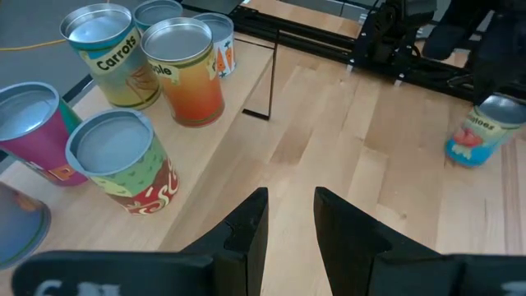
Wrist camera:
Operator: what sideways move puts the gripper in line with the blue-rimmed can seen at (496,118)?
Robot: 0.332 meters to the right.
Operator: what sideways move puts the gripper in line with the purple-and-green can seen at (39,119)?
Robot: 0.201 meters to the left.
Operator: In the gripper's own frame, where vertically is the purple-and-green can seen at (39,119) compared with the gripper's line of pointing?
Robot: 0.005 meters up relative to the gripper axis.
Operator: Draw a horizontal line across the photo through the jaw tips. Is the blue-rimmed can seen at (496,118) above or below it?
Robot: In the photo, the blue-rimmed can seen at (496,118) is above the jaw tips.
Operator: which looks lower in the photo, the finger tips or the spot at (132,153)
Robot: The finger tips are lower in the photo.
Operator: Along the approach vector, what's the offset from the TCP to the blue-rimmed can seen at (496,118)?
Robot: Approximately 0.290 meters.
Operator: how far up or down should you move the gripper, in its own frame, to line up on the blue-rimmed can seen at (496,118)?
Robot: Move 0.034 meters down.
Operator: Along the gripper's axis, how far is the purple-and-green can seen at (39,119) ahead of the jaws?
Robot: Approximately 0.119 meters.
